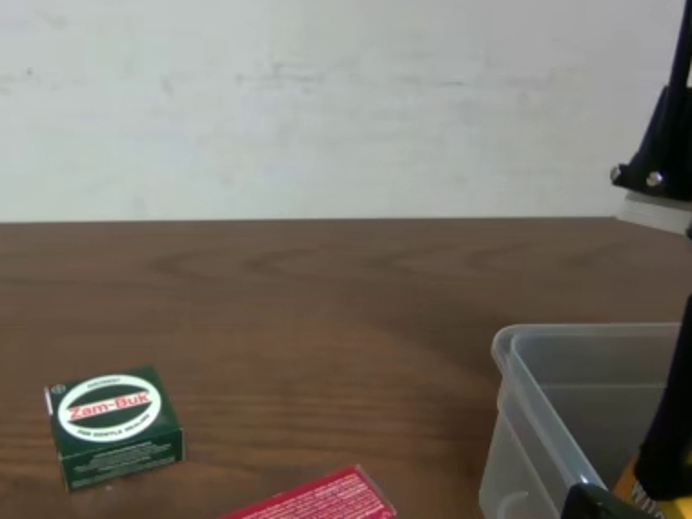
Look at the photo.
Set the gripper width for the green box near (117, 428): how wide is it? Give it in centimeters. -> 6.3 cm
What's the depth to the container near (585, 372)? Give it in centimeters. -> 28.1 cm
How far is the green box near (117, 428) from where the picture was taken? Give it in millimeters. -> 313 mm
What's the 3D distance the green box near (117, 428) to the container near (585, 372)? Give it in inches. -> 9.3 in
